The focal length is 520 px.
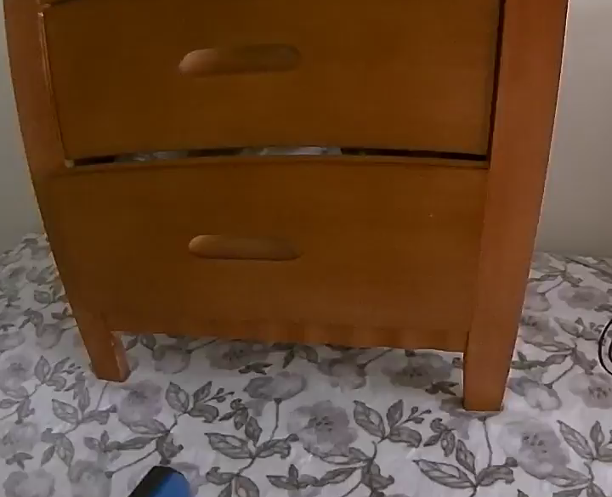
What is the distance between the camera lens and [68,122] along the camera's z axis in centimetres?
46.6

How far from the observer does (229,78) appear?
0.418 meters

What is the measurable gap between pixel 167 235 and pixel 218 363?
21.9cm

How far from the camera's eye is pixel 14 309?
0.810 metres

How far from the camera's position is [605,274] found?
0.726 meters

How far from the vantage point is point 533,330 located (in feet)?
2.060

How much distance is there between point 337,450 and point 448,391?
14.7cm

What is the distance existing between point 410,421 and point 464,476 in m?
0.088

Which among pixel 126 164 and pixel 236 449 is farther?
pixel 236 449

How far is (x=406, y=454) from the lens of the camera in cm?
48.9

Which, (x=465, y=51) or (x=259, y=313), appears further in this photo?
(x=259, y=313)

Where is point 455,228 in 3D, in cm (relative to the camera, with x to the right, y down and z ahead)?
(12.3, -1.7, 42.5)

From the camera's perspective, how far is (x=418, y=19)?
363 mm

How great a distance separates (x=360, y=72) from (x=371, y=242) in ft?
0.469

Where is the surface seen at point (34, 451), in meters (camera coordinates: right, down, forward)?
(-0.338, 0.226, 0.540)

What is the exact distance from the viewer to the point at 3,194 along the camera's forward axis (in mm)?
1032

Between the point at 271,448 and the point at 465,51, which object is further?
the point at 271,448

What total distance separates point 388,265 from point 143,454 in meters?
0.333

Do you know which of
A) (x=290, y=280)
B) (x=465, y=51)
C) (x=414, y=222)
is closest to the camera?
(x=465, y=51)

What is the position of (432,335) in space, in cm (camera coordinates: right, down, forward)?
(12.0, 8.2, 48.8)

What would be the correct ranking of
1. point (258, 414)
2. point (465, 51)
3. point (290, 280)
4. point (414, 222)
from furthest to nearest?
1. point (258, 414)
2. point (290, 280)
3. point (414, 222)
4. point (465, 51)

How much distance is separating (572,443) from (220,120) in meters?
0.466

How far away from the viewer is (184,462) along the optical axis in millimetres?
511
